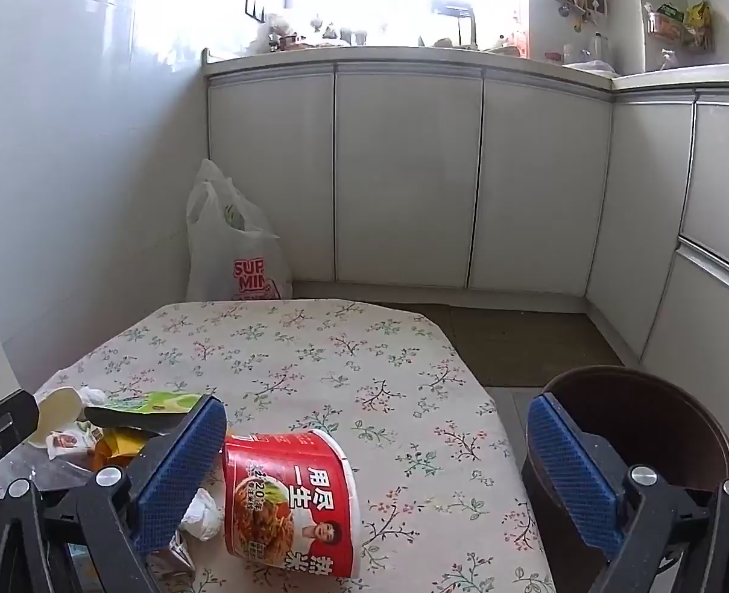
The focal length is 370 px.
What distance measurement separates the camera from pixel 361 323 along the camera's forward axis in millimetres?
557

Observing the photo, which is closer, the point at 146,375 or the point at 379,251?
the point at 146,375

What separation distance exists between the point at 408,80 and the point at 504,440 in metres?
0.890

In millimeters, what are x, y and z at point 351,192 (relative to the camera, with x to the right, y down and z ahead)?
(-38, -289, 1013)

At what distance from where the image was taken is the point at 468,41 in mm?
1115

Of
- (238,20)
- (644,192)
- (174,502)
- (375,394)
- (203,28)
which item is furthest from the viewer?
(238,20)

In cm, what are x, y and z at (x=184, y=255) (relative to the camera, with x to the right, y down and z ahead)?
(-50.1, -11.3, 94.5)

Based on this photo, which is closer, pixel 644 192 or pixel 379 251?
pixel 644 192

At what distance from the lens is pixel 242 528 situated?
0.579 ft

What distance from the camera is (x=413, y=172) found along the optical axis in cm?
96.9

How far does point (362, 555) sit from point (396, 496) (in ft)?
0.215

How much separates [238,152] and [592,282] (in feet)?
3.745

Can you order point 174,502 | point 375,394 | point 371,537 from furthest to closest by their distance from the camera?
point 375,394
point 371,537
point 174,502

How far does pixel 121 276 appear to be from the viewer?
2.305 feet

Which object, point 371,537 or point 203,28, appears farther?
point 203,28

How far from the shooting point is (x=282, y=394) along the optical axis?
0.402 m

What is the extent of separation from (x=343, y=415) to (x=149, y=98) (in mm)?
846

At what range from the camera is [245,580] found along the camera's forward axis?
20.3 cm

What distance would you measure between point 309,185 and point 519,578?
1007 mm

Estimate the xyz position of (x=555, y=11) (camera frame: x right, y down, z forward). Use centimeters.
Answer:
(79.8, -122.0, 108.0)

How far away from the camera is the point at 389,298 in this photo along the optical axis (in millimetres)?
1153

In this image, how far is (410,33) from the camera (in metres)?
1.265

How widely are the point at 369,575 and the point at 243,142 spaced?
1.065 metres
